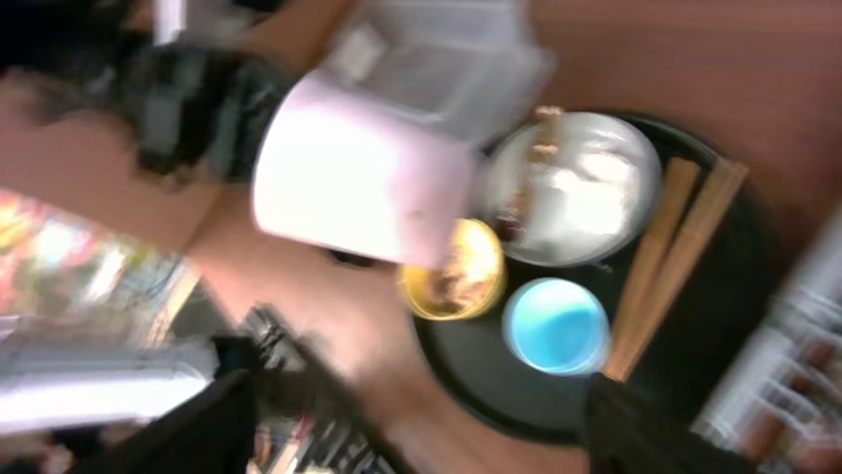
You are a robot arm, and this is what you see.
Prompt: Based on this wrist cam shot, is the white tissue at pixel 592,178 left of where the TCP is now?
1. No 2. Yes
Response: 1

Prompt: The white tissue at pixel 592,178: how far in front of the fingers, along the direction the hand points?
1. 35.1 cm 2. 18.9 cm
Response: 1

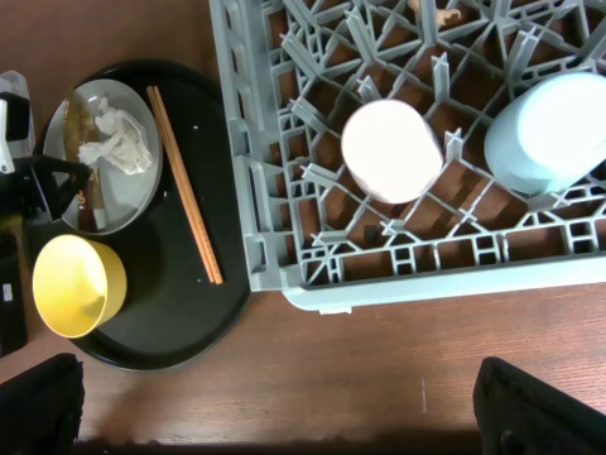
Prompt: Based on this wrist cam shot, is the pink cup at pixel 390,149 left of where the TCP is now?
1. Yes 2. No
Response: 2

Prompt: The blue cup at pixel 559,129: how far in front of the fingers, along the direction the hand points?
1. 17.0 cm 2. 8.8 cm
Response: 1

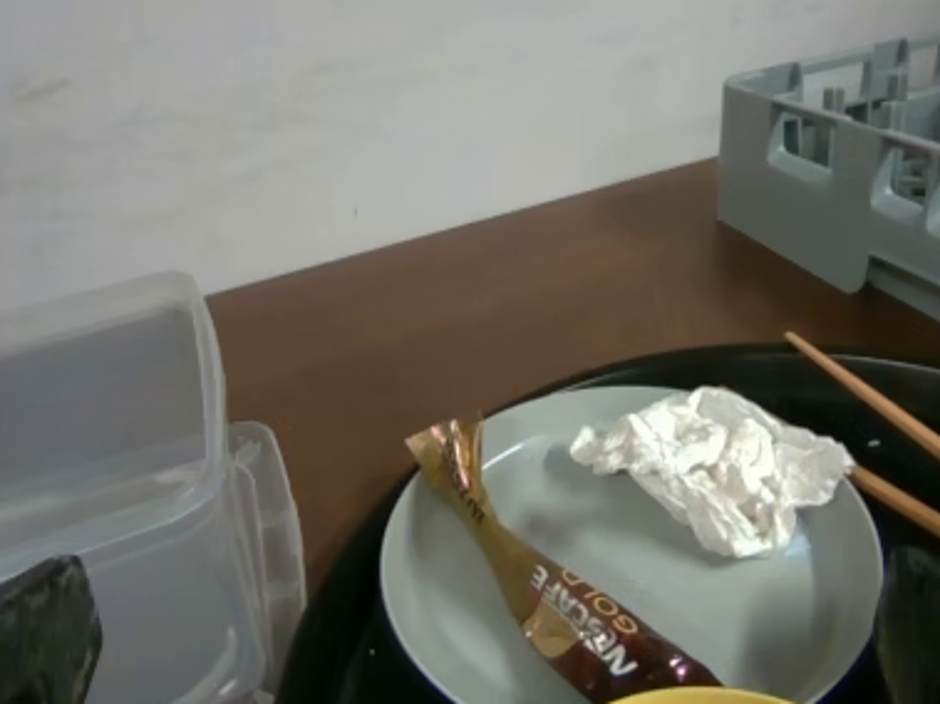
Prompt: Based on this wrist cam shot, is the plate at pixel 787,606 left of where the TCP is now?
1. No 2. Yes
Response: 1

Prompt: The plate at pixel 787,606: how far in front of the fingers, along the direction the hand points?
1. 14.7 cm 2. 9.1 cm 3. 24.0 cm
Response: 1

